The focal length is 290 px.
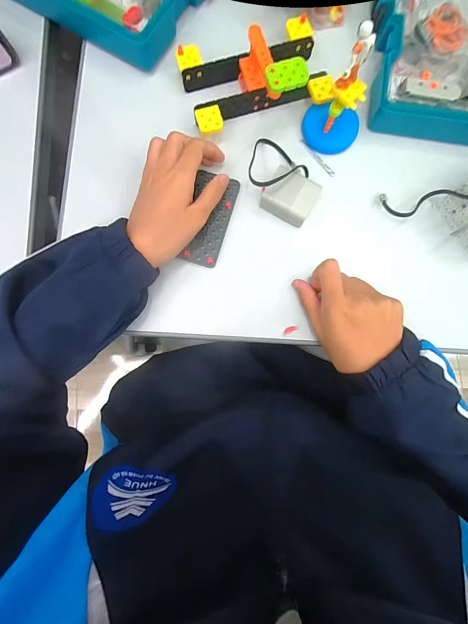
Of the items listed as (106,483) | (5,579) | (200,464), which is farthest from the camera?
(200,464)

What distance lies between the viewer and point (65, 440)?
0.996ft

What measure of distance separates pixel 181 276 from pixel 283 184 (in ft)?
0.47

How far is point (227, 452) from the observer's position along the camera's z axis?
0.29 metres

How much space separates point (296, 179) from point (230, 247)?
0.317ft

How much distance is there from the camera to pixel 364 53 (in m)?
0.24

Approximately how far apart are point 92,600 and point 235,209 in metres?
0.32

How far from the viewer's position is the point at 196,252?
1.000 feet

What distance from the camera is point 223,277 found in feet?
1.03

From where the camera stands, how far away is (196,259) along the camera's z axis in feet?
1.00

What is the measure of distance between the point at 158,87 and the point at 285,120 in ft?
0.53

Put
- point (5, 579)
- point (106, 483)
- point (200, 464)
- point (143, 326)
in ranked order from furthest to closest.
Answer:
point (143, 326)
point (200, 464)
point (106, 483)
point (5, 579)

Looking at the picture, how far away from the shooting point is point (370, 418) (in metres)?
0.27

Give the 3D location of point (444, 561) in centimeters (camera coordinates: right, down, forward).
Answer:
(14.5, 17.2, 20.2)

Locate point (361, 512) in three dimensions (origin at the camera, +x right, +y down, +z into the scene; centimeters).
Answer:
(10.5, 16.4, 23.9)

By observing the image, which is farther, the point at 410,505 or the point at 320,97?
the point at 320,97

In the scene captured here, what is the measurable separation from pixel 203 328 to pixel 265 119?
24.7 cm

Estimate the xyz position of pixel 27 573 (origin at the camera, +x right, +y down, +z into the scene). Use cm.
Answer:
(-11.8, 14.9, 16.6)

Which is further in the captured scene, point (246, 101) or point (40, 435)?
point (246, 101)

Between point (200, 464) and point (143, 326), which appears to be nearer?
point (200, 464)

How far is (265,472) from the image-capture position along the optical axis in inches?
10.90

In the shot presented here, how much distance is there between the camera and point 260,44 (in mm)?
276

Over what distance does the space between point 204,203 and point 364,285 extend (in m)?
0.17
